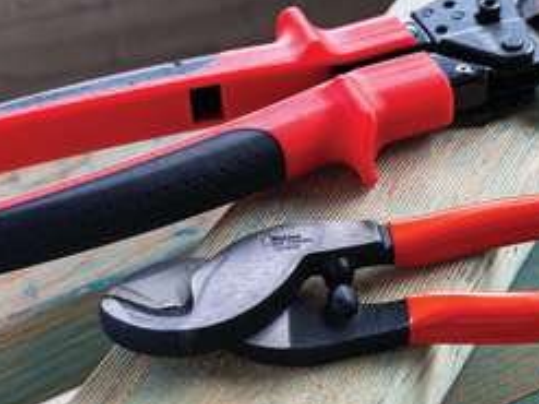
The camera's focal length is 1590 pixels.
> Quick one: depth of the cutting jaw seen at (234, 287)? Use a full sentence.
Looking through the camera, the cutting jaw seen at (234, 287) is about 0.478 metres away.
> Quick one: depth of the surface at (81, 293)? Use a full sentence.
Looking through the camera, the surface at (81, 293) is about 0.540 metres away.
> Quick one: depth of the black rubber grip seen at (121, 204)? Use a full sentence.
Looking through the camera, the black rubber grip seen at (121, 204) is about 0.491 metres away.
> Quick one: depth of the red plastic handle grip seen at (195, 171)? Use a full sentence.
Looking through the camera, the red plastic handle grip seen at (195, 171) is about 0.501 metres away.
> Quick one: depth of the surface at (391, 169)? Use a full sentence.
Looking through the camera, the surface at (391, 169) is about 0.539 metres away.
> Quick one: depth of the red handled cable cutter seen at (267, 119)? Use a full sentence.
Looking through the camera, the red handled cable cutter seen at (267, 119) is about 0.517 metres away.
